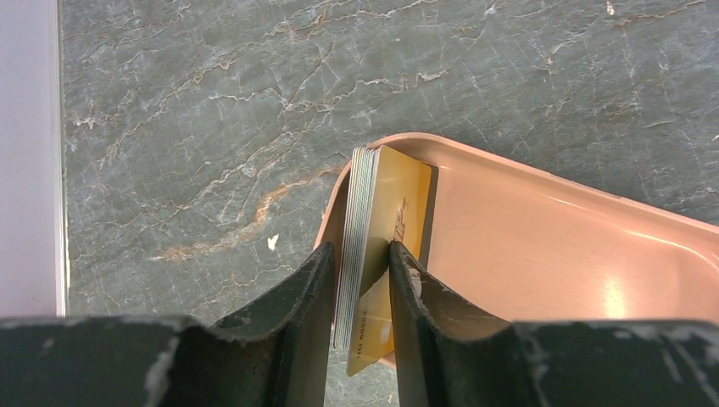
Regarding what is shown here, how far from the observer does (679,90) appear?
16.1cm

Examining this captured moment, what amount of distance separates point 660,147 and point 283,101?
0.641ft

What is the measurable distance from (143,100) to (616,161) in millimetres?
292

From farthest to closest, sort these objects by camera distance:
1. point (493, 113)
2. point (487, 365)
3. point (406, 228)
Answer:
point (493, 113) > point (406, 228) > point (487, 365)

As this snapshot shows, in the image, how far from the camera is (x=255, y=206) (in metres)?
0.230

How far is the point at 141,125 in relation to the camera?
10.15 inches

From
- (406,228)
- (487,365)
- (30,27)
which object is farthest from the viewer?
(30,27)

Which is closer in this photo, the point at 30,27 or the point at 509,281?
the point at 509,281

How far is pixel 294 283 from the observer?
9.8cm

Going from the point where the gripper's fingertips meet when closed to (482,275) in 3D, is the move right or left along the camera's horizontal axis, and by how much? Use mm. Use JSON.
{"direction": "right", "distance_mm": 61}

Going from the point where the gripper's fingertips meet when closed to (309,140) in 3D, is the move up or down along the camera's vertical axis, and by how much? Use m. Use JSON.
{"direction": "up", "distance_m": 0.057}

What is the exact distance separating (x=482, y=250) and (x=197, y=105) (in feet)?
0.660

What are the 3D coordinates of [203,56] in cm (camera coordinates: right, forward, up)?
(-10.6, 24.0, 9.8)

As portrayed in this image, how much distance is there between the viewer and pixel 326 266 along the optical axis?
115mm

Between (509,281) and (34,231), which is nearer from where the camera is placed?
(509,281)

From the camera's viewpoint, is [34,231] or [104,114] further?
[34,231]

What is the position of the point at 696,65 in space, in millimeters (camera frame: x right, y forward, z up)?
(145, 159, 61)

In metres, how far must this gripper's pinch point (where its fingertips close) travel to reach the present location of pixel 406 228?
0.025

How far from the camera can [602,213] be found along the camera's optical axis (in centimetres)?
16.5

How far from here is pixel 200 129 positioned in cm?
24.2

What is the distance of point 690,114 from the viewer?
16.0 cm

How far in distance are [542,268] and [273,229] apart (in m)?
0.151

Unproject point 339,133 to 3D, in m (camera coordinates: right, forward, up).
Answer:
(-0.015, 0.211, 0.041)

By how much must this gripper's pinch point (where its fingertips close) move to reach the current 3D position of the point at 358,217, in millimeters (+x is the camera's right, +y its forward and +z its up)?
(-1, -16, 14)

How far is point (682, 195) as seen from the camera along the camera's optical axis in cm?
16.1

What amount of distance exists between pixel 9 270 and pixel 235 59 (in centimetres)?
27.1

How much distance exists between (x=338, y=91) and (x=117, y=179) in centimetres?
18.1
